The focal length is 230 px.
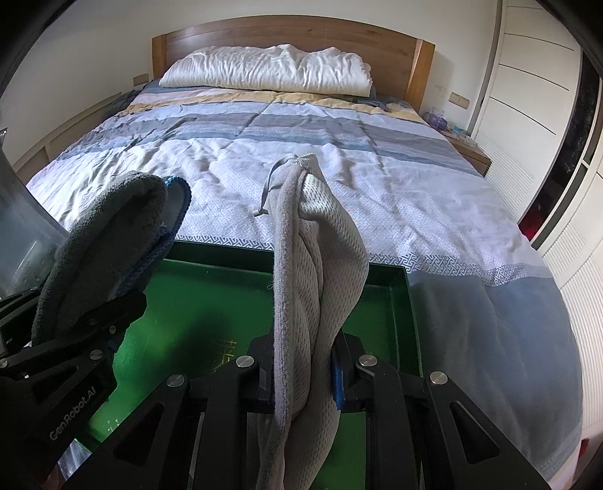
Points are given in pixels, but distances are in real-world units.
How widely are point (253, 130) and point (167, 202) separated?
47.4 centimetres

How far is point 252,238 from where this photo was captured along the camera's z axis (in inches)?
9.74

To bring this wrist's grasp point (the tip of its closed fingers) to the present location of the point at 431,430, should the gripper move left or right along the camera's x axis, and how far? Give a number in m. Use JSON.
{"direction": "right", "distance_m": 0.036}

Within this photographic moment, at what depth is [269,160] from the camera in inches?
14.54

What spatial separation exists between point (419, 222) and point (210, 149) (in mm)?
402

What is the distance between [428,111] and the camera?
3.884ft

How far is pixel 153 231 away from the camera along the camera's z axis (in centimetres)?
10.9

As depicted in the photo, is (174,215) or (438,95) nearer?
(174,215)

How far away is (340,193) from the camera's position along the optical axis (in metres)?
0.32

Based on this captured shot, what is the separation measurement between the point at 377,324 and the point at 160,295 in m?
0.20

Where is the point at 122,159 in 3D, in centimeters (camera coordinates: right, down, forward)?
(-42.4, -22.8, 38.3)

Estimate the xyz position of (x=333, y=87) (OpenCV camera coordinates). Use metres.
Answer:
(0.117, -0.704, 0.776)

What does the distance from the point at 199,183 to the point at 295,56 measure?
0.89 m

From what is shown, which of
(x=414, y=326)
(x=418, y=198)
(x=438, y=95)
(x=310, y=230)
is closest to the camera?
(x=310, y=230)

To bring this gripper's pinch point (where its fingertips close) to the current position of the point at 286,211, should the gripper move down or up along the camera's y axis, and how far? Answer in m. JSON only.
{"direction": "up", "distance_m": 0.055}

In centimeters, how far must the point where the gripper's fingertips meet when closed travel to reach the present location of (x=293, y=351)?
5.2

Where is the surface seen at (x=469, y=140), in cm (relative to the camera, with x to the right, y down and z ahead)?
(110.5, -78.7, 112.7)

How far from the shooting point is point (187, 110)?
0.67 metres

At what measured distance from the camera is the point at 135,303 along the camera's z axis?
106 mm

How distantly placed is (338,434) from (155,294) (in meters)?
0.20

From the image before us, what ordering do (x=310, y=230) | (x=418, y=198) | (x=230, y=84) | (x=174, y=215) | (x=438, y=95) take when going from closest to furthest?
(x=310, y=230)
(x=174, y=215)
(x=418, y=198)
(x=230, y=84)
(x=438, y=95)

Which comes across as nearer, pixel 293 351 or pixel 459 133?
pixel 293 351

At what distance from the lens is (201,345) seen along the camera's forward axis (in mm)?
170

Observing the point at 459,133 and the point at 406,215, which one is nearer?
the point at 406,215

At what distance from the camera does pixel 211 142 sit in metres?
0.43

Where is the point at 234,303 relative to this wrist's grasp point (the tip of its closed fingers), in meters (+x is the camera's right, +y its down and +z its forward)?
(-0.063, 0.005, 0.069)

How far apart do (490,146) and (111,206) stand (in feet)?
5.75
